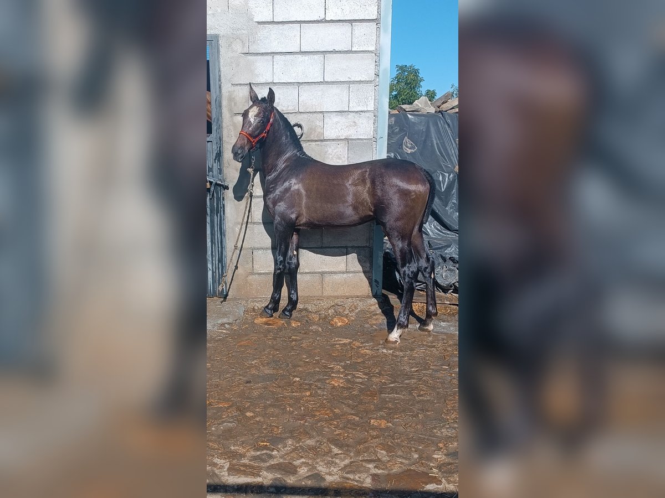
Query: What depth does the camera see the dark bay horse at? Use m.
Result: 4.89m
